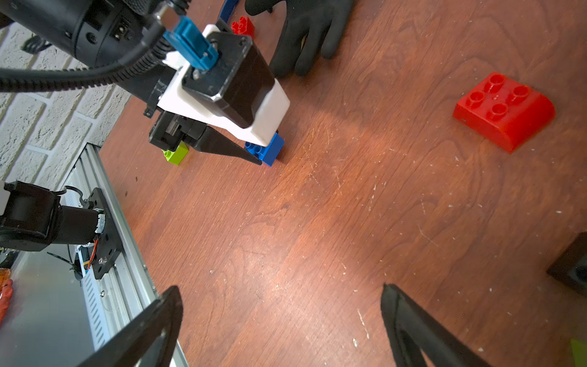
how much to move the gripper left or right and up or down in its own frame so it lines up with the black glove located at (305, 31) Move 2.6 centimeters right and 12.9 centimeters up.
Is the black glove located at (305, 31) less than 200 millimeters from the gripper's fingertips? no
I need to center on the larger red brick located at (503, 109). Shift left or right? Going by the photo, right.
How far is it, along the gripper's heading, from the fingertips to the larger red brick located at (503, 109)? It's 8.9 centimeters.
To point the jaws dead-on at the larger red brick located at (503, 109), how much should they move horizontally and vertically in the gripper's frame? It's 15.4 centimeters right and 6.5 centimeters up.
